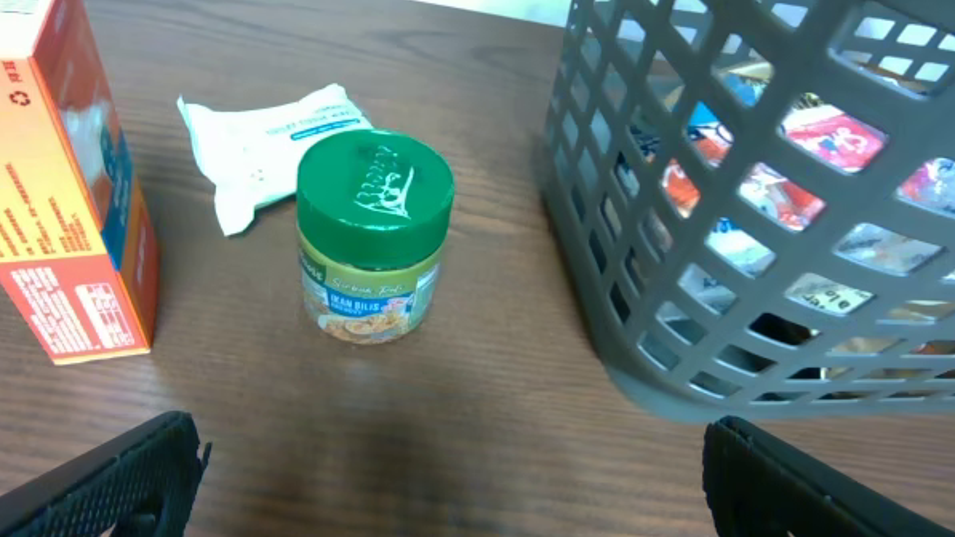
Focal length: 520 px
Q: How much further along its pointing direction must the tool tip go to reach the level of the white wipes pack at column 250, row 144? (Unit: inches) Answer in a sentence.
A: Ignoring sideways offset, the white wipes pack at column 250, row 144 is ahead of the fingertips along the gripper's pointing direction by 8.5 in.
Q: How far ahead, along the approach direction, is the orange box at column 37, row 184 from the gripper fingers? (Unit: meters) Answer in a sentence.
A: The forward distance from the fingertips along the gripper's axis to the orange box at column 37, row 184 is 0.084 m.
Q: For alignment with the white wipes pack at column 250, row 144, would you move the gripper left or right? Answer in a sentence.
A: Aligning the TCP with the white wipes pack at column 250, row 144 requires a shift to the left.
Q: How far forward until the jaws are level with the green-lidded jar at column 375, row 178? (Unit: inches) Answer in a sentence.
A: The gripper's remaining advance to be level with the green-lidded jar at column 375, row 178 is 5.4 in.
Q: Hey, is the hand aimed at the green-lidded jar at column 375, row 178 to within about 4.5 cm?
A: yes
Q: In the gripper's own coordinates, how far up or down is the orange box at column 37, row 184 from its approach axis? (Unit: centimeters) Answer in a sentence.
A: The up/down offset of the orange box at column 37, row 184 from the tool axis, in the gripper frame, is 2.3 cm up.
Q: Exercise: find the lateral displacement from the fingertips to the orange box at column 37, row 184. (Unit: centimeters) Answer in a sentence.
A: With respect to the gripper tips, the lateral displacement of the orange box at column 37, row 184 is 12.9 cm left.
